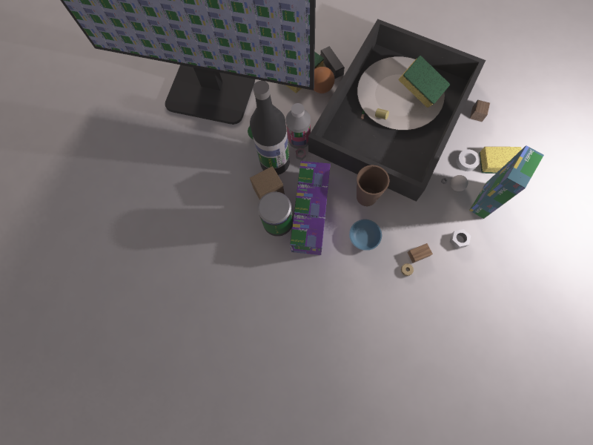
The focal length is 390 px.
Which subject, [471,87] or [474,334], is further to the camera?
[471,87]

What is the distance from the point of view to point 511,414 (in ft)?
2.632

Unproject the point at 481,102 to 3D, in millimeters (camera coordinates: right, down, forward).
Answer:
(474, -307, 991)

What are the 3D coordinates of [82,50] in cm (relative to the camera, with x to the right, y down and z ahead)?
(-62.3, -50.2, 112.8)

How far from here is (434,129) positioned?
3.307ft

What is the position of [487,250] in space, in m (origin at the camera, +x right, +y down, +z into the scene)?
(0.449, 0.065, 0.909)

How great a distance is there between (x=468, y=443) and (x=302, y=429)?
13.42 inches

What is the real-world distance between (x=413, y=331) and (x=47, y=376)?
81.6 cm

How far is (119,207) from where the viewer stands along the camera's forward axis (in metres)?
0.973

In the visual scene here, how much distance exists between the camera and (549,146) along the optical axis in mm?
986

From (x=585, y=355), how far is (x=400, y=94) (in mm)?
746

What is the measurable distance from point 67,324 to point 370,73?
0.981 metres

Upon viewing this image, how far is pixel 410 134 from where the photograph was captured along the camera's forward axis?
39.59 inches

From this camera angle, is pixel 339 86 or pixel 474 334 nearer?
pixel 474 334

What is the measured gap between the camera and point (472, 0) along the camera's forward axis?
1138 millimetres

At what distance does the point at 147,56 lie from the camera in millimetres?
980

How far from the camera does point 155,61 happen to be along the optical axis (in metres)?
1.106

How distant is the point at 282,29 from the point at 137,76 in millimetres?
524

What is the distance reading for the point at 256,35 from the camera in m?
0.814

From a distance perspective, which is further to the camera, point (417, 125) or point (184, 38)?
point (417, 125)

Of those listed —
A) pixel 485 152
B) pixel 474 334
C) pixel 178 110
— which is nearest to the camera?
pixel 474 334

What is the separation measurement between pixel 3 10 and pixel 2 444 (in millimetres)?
1210

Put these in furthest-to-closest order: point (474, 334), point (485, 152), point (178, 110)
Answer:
point (178, 110) → point (485, 152) → point (474, 334)
